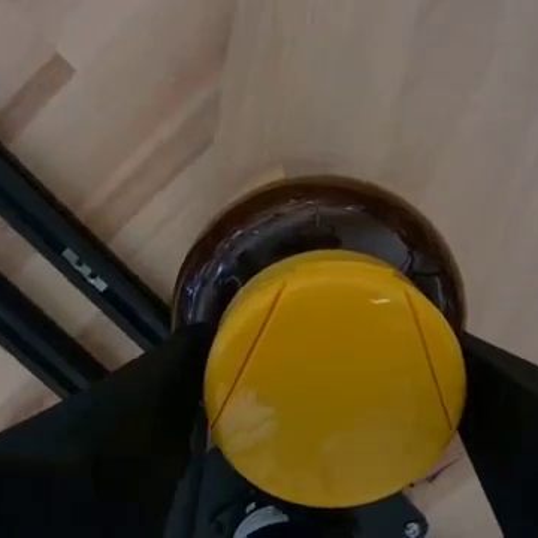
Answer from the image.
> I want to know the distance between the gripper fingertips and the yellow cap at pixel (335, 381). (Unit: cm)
Approximately 2.6 cm
